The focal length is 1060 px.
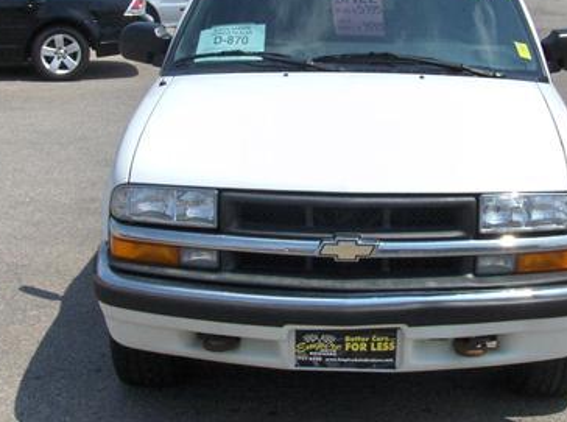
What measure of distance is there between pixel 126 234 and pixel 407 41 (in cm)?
165

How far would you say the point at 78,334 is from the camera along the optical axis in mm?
4950

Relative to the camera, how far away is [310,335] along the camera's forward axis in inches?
141

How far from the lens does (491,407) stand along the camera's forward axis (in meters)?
4.15

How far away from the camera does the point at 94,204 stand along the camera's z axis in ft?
23.3

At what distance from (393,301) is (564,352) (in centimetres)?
70

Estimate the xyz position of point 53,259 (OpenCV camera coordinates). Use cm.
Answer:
(-129, 27, 606)

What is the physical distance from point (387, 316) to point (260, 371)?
1.15 meters

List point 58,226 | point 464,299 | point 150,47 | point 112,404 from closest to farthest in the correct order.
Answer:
point 464,299, point 112,404, point 150,47, point 58,226

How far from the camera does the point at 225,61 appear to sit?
4651 millimetres

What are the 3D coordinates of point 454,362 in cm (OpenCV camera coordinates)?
(59, 52, 366)

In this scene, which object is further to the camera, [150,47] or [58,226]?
[58,226]

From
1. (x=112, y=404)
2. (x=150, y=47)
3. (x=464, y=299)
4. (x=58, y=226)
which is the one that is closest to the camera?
(x=464, y=299)

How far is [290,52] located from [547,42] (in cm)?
145

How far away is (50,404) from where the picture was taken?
4275 mm

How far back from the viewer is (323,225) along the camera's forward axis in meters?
3.58

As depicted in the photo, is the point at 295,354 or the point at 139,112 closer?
the point at 295,354

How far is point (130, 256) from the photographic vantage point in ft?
12.3

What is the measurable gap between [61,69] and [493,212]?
984cm

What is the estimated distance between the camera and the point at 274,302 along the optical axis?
3.52 meters

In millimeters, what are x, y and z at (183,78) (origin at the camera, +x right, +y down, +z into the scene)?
(-432, -570, 4558)

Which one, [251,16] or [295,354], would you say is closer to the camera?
[295,354]

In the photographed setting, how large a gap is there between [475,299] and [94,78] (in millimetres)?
10147
